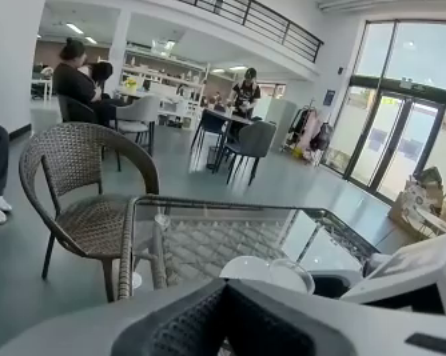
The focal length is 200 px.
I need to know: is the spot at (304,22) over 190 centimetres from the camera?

yep

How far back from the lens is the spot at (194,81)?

423 centimetres

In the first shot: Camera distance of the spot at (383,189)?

376 centimetres

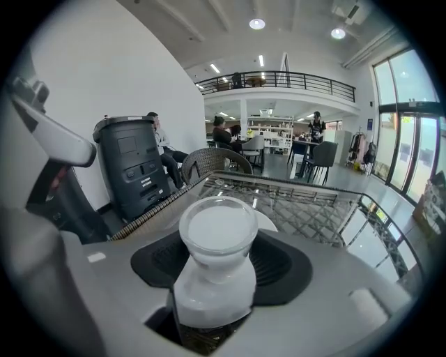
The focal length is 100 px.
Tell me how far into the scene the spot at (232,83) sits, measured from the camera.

347 centimetres

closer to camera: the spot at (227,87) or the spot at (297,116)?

the spot at (227,87)

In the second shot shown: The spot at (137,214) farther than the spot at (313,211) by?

59 centimetres

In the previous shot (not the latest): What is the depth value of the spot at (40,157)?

52 centimetres

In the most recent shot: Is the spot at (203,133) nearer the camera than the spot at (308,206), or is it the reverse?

the spot at (308,206)

